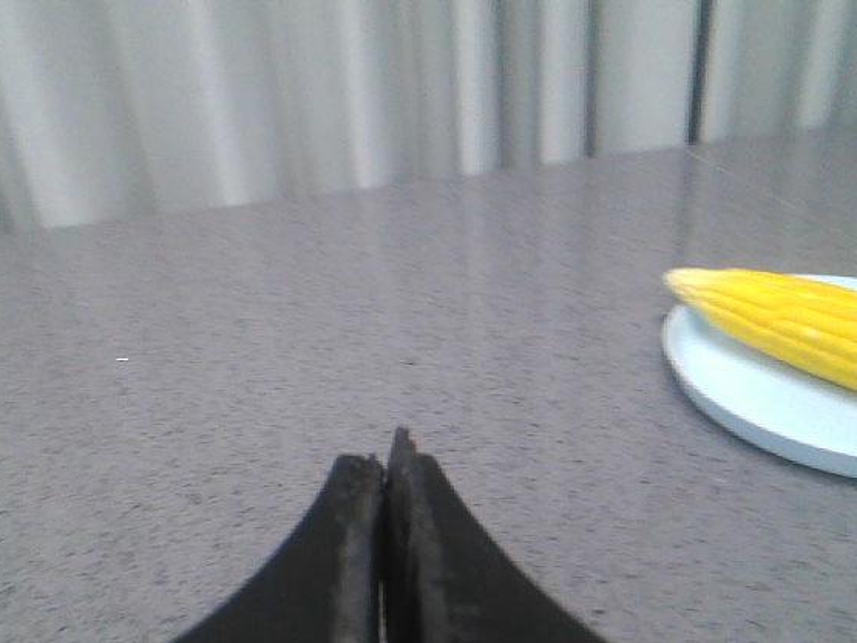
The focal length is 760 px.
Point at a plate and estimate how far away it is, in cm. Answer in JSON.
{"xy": [797, 416], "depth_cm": 38.0}
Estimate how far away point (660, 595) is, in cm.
29.7
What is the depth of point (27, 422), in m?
0.438
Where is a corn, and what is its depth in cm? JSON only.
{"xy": [817, 325], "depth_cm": 38.8}
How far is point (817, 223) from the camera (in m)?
0.594
